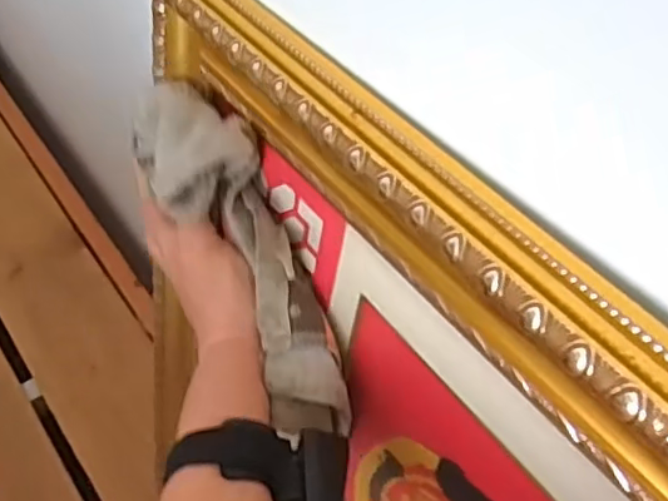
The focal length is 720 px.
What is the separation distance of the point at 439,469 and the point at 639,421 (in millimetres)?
175

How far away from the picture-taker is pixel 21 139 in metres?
1.224

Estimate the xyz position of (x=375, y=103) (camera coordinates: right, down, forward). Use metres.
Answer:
(0.021, -0.073, 0.361)

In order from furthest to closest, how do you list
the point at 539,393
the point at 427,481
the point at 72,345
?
1. the point at 72,345
2. the point at 427,481
3. the point at 539,393

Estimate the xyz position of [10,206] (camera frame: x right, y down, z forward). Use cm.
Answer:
(-51.1, -7.0, 113.7)

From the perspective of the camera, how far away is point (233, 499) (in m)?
0.350

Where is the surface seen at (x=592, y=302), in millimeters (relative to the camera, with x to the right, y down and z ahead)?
(98, 20, 276)

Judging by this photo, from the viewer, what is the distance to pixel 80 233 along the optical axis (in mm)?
1114

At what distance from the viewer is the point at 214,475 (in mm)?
362

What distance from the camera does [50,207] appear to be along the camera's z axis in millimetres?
1139

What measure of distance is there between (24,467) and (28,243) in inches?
13.66

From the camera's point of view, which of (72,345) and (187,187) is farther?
(72,345)

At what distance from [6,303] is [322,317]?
0.744 meters

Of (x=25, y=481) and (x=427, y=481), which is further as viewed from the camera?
(x=25, y=481)

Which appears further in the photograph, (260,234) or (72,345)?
(72,345)

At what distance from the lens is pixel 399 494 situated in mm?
455

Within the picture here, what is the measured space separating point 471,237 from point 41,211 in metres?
0.978

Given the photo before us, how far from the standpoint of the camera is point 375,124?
0.351 meters

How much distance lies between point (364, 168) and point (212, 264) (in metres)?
0.140

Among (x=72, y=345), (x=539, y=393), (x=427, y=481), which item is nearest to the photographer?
(x=539, y=393)

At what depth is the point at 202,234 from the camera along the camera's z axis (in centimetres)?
45.1

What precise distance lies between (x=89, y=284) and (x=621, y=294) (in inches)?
36.07

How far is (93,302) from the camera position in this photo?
3.439 ft
